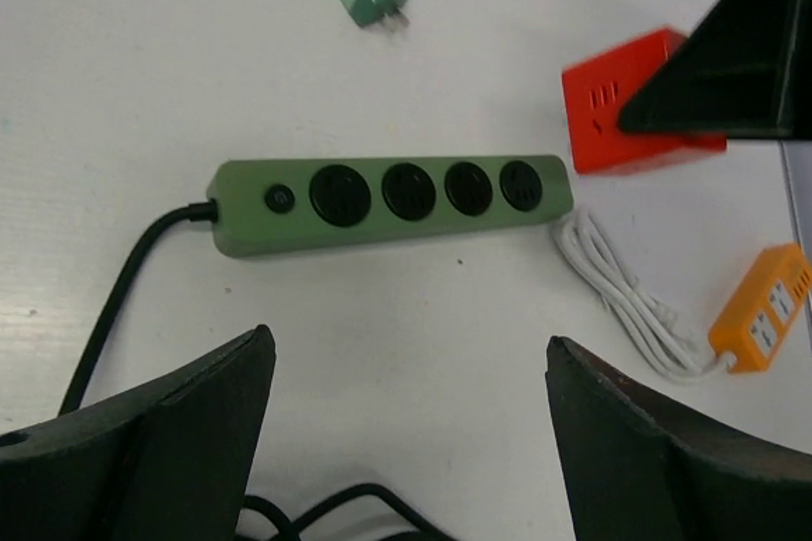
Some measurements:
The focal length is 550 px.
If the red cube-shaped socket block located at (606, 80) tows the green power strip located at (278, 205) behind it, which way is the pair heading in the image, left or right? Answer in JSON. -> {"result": "right"}
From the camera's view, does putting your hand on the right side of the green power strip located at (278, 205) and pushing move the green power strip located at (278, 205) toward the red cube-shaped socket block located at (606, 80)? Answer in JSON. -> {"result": "no"}
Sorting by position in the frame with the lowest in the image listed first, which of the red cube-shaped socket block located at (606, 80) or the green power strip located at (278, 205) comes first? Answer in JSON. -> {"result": "the green power strip"}
